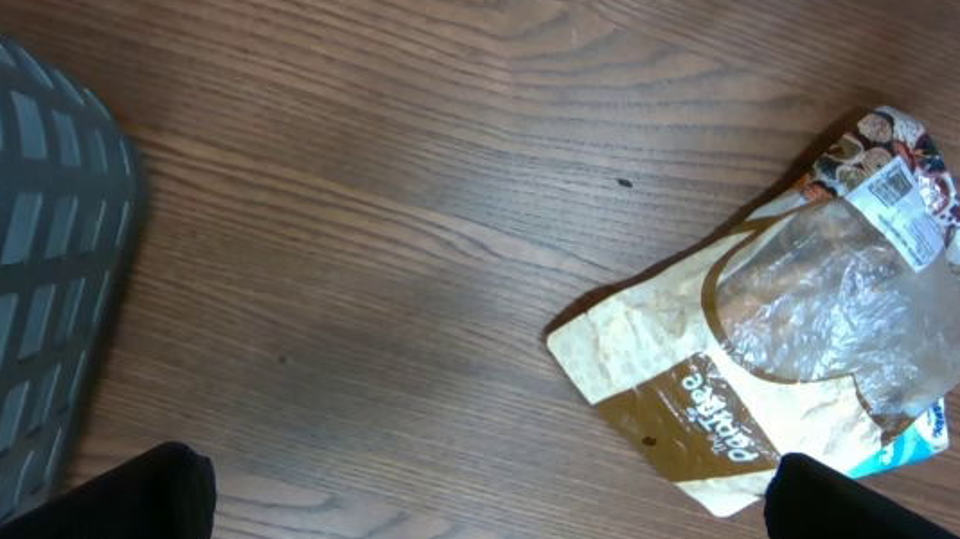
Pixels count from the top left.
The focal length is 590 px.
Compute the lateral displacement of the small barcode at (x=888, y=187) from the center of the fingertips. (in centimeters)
right 20.0 cm
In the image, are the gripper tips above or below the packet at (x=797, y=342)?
below
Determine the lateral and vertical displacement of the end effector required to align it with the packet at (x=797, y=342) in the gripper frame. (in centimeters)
right 15.0 cm, down 8.1 cm
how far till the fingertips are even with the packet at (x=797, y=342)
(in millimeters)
166 mm
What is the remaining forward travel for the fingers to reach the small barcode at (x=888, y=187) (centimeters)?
20.6 cm
